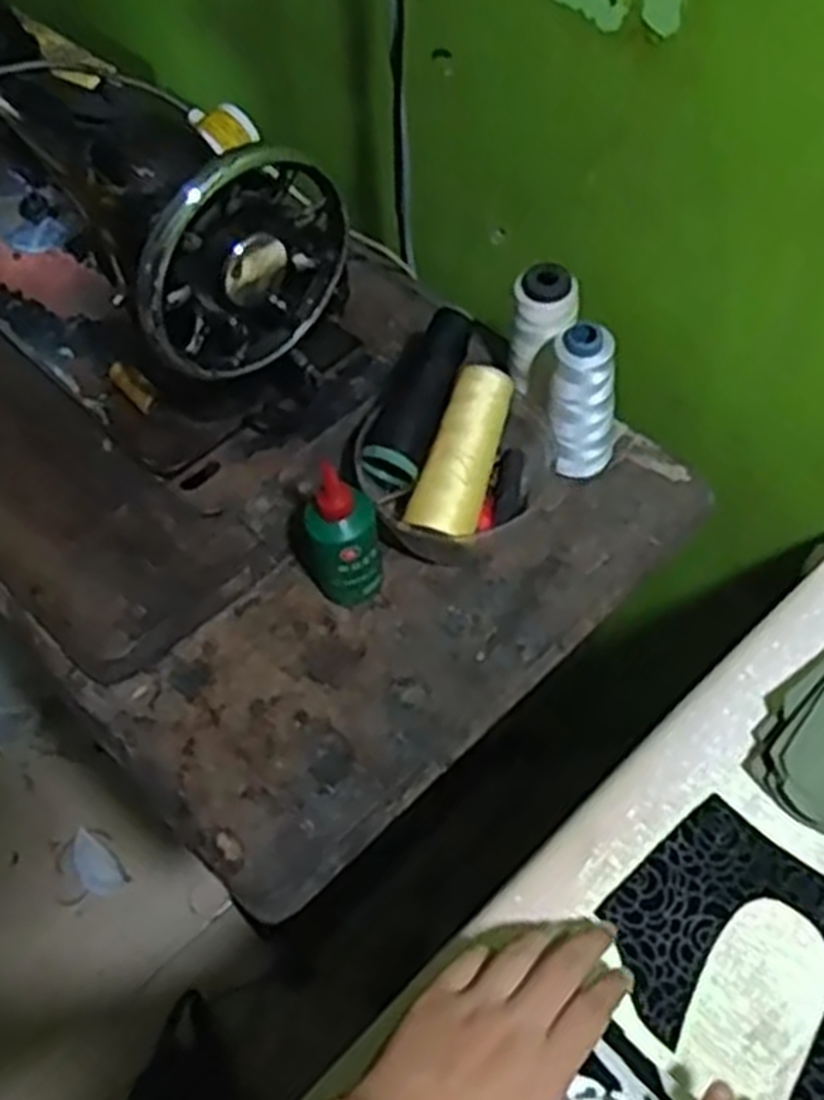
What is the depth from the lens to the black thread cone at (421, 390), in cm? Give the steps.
Opposite edges: (450, 308), (374, 494)
Physical span across the view ~ 12.6 cm
Span in pixels = sqrt((450 - 374)**2 + (494 - 308)**2) = 201 px
Focal length ~ 1070 px
Distance from the camera = focal length * physical span / span in pixels = 1070 * 12.6 / 201 = 67.1 cm
